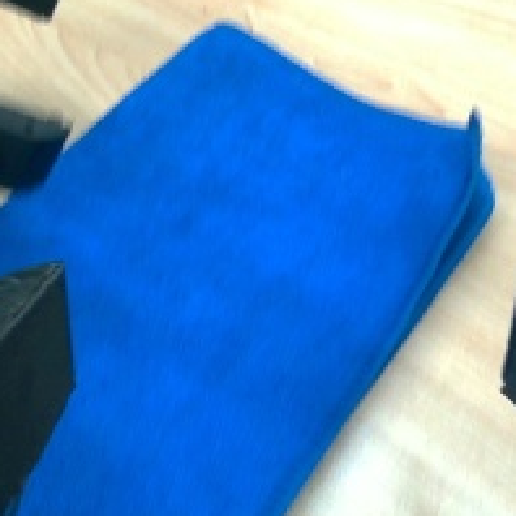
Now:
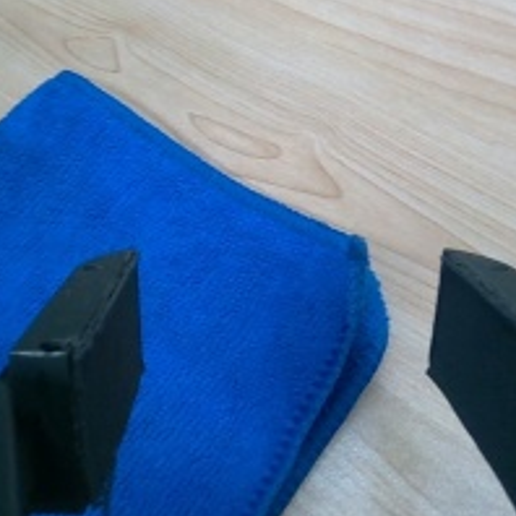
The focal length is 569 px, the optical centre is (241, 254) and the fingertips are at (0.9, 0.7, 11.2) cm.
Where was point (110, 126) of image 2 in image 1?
[254, 65]
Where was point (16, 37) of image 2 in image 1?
[163, 9]
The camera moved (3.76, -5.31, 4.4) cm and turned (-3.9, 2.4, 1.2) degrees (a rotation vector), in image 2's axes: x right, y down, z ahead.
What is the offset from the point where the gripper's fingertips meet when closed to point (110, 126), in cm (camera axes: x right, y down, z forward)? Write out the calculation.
In image 1: (254, 65)
Lens distortion: small
Corrected for the turn = (254, 65) rotated by (3.9, -2.4, -1.2) degrees = (226, 21)
Parallax in x = 226 - 110 = 116 px
Pixels from centre = 226 - 241 = -15 px
Depth = (focal length × move right - pixels from centre × move ahead) / parallax = (569 × 3.76 - (-15) × 4.4) / 116 = (2139.44 - (-66)) / 116 = 2205.44 / 116 = 19.0 cm
Right of the camera = (x - centre x) × depth / focal length = (110 - 241) × 19.0 / 569 = -4.4 cm
Down from the camera = (y - centre y) × depth / focal length = (126 - 254) × 19.0 / 569 = -4.3 cm
From the fingertips = (right, down, depth) - fingertips = (-4.4, -4.3, 19.0) - (0.9, 0.7, 11.2) = (-5.3, -5.0, 7.8) cm
Is that point where the fingertips would close? no
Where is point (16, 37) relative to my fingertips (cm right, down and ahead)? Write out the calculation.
In image 1: (163, 9)
Lens distortion: small
Corrected for the turn = (163, 9) rotated by (3.9, -2.4, -1.2) degrees = (130, -38)
Parallax in x = 130 - 16 = 114 px
Pixels from centre = 130 - 241 = -111 px
Depth = (focal length × move right - pixels from centre × move ahead) / parallax = (569 × 3.76 - (-111) × 4.4) / 114 = (2139.44 - (-488.4)) / 114 = 2627.84 / 114 = 23.1 cm
Right of the camera = (x - centre x) × depth / focal length = (16 - 241) × 23.1 / 569 = -9.1 cm
Down from the camera = (y - centre y) × depth / focal length = (37 - 254) × 23.1 / 569 = -8.8 cm
From the fingertips = (right, down, depth) - fingertips = (-9.1, -8.8, 23.1) - (0.9, 0.7, 11.2) = (-10.0, -9.5, 11.9) cm
Is that point where the fingertips would close? no
